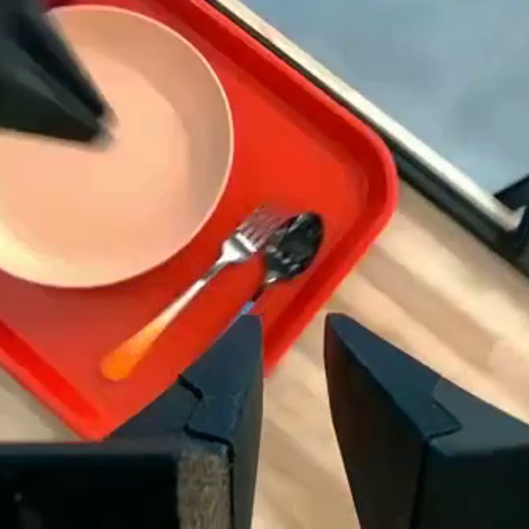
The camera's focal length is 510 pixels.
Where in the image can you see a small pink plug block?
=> I can't answer that: there isn't a small pink plug block in the photo.
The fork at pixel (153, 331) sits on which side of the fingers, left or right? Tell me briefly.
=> The fork at pixel (153, 331)? left.
